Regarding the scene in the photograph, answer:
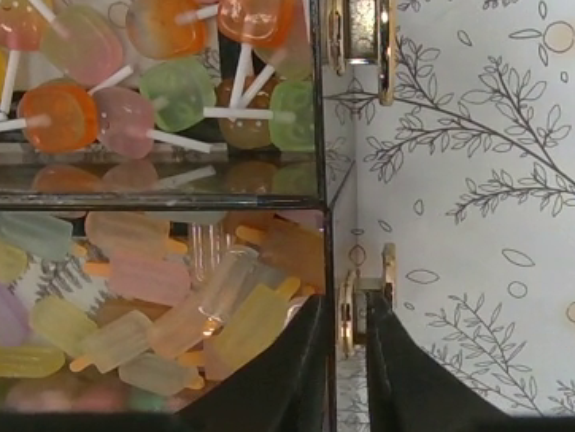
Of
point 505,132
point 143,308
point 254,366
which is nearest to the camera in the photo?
point 254,366

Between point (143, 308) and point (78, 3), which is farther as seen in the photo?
point (143, 308)

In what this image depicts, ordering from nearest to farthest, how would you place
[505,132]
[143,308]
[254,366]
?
[254,366] < [505,132] < [143,308]

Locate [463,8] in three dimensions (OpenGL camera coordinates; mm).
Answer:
(52, 62, -181)

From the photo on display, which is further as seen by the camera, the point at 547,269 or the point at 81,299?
the point at 81,299

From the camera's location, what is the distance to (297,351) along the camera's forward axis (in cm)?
10.6

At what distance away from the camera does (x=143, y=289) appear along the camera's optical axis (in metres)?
0.224

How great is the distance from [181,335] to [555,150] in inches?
5.43

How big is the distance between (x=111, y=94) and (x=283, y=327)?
11.5 cm

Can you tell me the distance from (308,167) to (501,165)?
6.1 cm

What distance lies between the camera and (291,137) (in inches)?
7.50

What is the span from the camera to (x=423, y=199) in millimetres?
200

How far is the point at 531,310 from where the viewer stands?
0.202m

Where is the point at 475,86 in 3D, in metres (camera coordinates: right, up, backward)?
(0.058, 0.040, -0.187)

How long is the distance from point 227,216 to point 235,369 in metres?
0.109

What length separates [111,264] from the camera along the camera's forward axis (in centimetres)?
22.4

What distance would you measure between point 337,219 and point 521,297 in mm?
87

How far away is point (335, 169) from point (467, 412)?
8.3 cm

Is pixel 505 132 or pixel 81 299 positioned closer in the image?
pixel 505 132

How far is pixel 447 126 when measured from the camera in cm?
19.2

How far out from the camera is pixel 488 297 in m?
0.204

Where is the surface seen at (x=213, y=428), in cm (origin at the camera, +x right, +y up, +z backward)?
(-0.8, -2.4, -7.2)

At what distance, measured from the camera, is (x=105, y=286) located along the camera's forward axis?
0.229 metres
